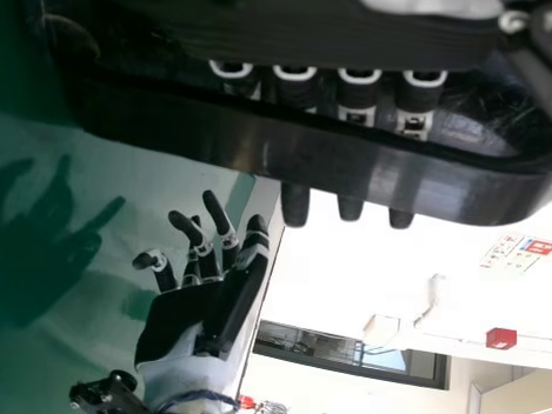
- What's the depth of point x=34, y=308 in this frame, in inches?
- Looks like 9.9 in.
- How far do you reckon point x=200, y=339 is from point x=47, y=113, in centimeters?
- Looks like 16.3 cm.
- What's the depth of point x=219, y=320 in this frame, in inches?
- Point x=219, y=320 sits about 11.4 in away.
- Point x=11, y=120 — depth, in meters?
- Maybe 0.200 m.
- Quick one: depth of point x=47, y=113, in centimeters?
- It's about 22.6 cm away.
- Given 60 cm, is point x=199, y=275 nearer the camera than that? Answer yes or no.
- Yes
